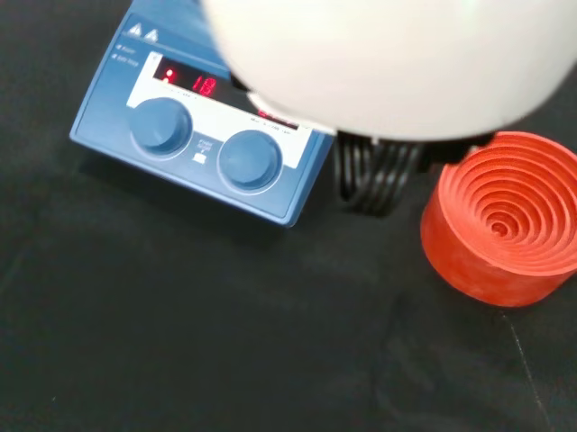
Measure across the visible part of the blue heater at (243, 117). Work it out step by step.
True span ≈ 16.1 cm
Opposite edges: (103, 58), (326, 152)
Span in pixels = √((326 - 103)² + (152 - 58)²) = 242 px
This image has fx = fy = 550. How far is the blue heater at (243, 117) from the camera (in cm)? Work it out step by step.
Distance = focal length × true span / span in pixels = 550 × 16.1 / 242 = 36.6 cm
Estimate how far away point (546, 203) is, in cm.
34.1
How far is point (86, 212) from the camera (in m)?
0.36
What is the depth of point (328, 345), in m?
0.32
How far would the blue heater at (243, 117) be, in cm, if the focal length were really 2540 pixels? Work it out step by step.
Distance = focal length × true span / span in pixels = 2540 × 16.1 / 242 = 169.0 cm
